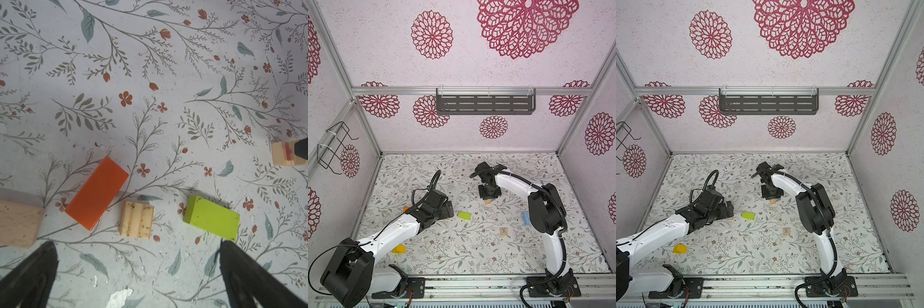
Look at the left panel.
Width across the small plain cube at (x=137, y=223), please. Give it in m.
about 0.032 m
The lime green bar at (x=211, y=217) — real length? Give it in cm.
about 6.4 cm
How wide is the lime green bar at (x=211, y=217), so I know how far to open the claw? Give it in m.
about 0.030 m
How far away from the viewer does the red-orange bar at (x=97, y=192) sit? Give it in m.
about 0.164 m
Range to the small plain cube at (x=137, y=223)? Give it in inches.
about 6.7 in
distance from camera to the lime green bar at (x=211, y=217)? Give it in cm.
about 19.1 cm
